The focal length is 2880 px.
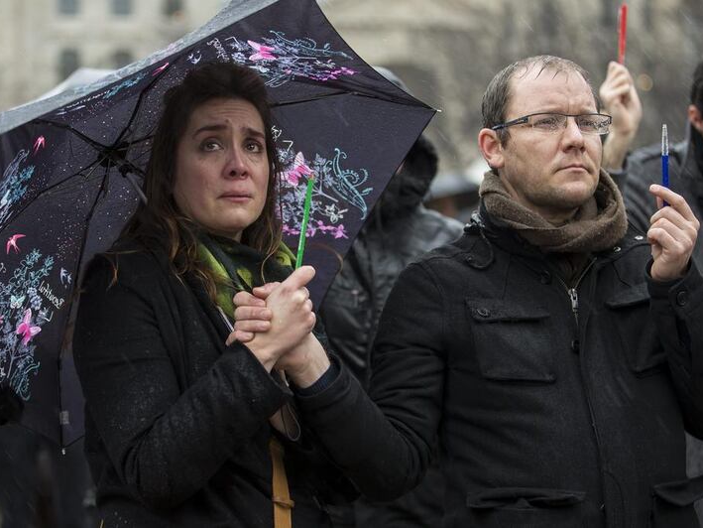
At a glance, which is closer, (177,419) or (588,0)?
(177,419)

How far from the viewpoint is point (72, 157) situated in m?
7.70

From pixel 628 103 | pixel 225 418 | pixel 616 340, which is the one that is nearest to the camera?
pixel 225 418

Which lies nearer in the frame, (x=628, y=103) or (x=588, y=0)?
(x=628, y=103)

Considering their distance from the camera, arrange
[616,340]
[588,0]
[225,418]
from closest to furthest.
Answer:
[225,418] → [616,340] → [588,0]

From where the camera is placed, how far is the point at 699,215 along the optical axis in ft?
34.7

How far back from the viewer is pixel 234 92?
7540 millimetres

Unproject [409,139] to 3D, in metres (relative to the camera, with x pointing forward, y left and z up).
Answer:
(8.67, -0.17, 0.37)

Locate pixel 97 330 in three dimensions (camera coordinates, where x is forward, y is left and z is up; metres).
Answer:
(6.94, 0.61, -0.16)

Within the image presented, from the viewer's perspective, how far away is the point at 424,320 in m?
7.77

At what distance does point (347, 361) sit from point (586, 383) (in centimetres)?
408

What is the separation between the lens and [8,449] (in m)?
14.2

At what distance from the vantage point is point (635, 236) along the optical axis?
8256 mm

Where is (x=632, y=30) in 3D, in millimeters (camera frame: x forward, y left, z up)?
(66234, -6444, 5362)

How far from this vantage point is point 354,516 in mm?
10797

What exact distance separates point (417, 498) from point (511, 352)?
2877mm

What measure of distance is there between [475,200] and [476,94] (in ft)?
162

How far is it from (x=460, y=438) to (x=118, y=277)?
1.18m

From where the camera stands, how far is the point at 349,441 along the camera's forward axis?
704 centimetres

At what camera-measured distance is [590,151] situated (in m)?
7.86

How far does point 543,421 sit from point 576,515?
0.93 ft

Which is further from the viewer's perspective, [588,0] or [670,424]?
[588,0]

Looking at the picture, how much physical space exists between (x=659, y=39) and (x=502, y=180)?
54.3m
